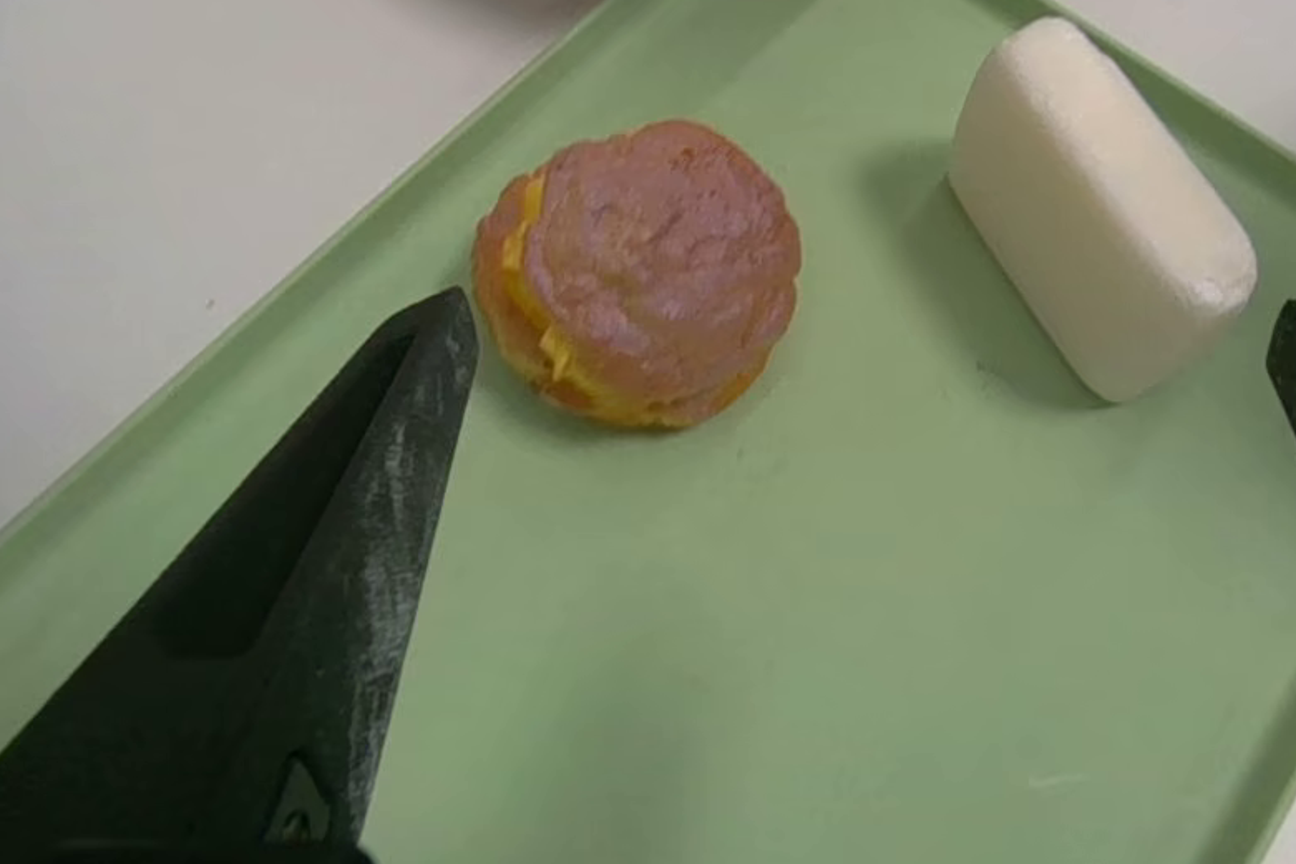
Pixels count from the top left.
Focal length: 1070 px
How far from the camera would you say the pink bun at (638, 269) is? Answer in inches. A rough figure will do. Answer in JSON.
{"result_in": 9}

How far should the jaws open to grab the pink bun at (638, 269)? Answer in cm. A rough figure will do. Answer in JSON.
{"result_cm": 8}

